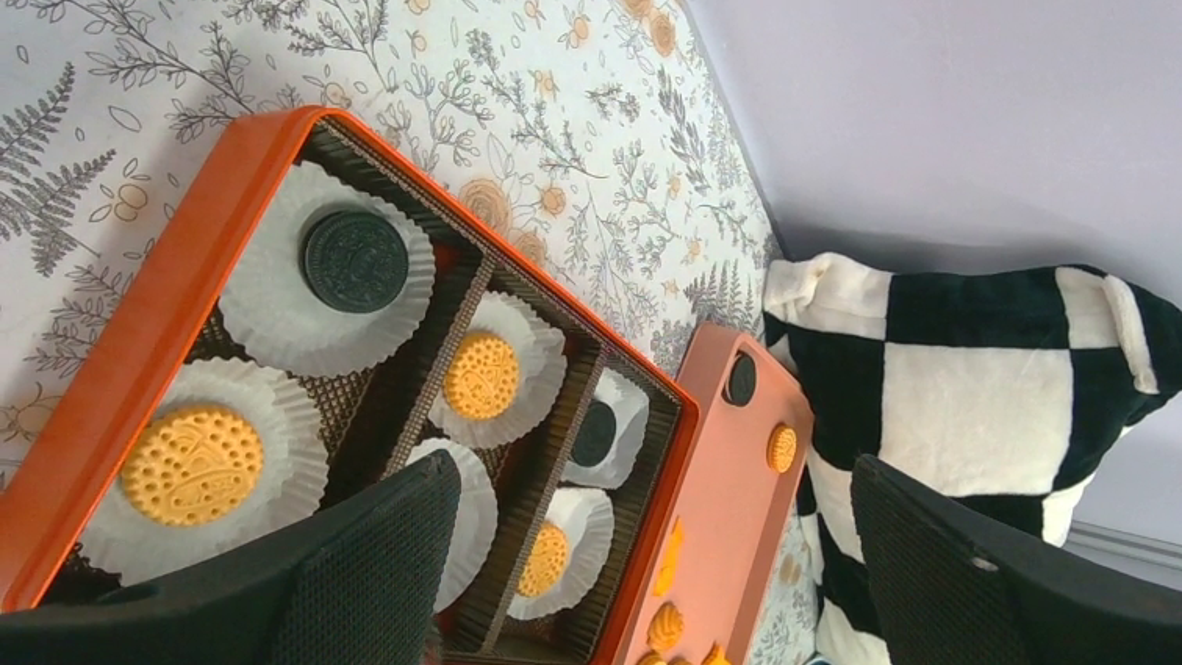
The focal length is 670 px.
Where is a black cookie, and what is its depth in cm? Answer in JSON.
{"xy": [357, 257], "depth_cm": 30.0}
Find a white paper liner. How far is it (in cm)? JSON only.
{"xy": [300, 338], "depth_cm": 29.4}
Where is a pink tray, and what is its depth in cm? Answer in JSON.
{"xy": [734, 499], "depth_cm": 64.3}
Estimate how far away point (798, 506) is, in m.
0.825
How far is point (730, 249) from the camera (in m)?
0.602
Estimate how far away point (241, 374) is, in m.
0.272
